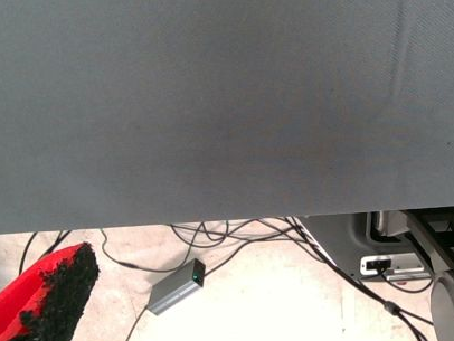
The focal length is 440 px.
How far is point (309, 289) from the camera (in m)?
1.49
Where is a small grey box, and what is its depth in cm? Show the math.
Pixel: (187, 280)
Edges: (148, 305), (205, 267)
Span in pixels = √((205 - 148)² + (305 - 267)²) = 69 px
Physical span ≈ 23.0 cm
Distance = focal length · physical span / span in pixels = 440 · 23.0 / 69 = 146.7 cm
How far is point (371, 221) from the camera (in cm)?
95.0
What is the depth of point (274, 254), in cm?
141.4
